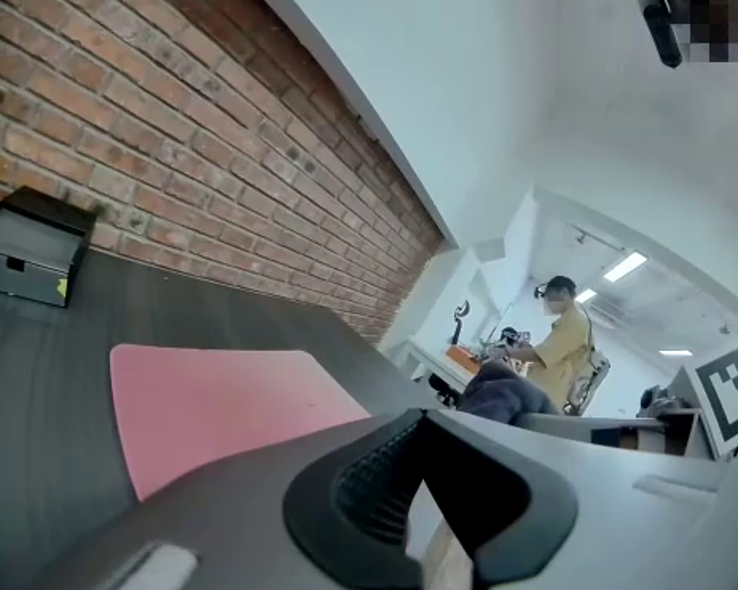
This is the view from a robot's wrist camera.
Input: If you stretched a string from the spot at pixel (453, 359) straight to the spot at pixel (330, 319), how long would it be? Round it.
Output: 92 cm
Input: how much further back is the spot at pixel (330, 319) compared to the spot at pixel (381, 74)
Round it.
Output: 47 cm
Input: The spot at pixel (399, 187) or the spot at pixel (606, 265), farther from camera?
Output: the spot at pixel (606, 265)
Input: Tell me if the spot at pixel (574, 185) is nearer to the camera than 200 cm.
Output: yes
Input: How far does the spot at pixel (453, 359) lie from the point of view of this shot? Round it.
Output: 149 cm
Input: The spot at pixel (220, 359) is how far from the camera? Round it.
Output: 43 cm
